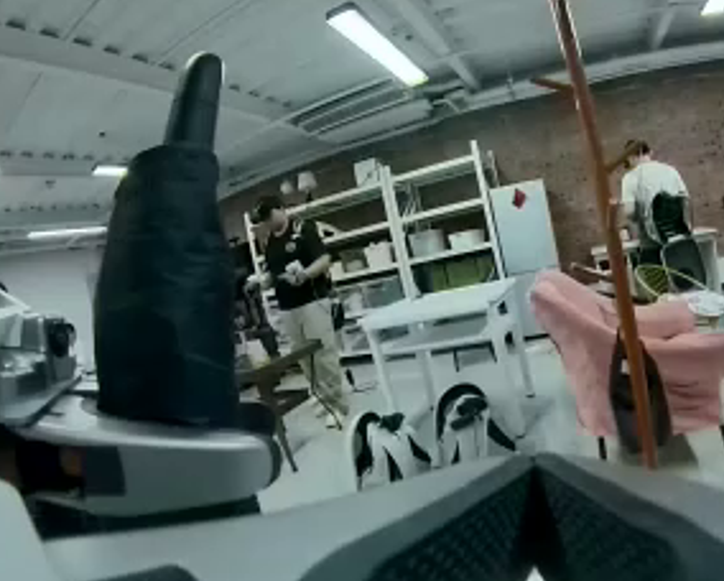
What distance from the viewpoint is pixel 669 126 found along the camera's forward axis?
2.643 metres

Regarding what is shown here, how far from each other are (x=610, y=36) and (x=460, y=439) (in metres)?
3.639

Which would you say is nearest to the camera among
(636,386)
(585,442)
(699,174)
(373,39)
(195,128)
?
(195,128)

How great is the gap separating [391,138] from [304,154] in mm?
1179

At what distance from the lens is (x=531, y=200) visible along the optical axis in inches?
119.28

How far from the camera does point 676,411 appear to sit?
0.927m

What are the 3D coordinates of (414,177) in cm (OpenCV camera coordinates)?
(45.4, -108.3, 365.5)

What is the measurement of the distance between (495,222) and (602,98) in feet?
5.645

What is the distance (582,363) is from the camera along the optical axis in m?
1.103

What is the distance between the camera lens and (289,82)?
3387mm

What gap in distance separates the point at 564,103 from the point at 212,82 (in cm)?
401.1

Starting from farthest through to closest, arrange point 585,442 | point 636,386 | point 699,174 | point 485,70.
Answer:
point 485,70 → point 699,174 → point 585,442 → point 636,386

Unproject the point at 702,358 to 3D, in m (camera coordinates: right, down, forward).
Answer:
(0.976, 0.232, 0.830)

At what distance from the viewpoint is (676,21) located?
7.063ft

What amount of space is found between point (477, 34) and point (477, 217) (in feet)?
5.701

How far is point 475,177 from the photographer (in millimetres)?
3760

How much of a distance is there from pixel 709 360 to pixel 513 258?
245.3 cm

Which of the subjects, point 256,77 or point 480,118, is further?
point 480,118

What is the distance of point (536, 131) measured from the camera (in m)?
3.414

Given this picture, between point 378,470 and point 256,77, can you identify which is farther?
point 256,77

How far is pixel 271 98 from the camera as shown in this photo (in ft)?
11.948

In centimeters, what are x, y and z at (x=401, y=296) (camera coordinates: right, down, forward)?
(37.3, 6.3, 383.8)

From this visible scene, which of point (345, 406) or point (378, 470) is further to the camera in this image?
point (345, 406)
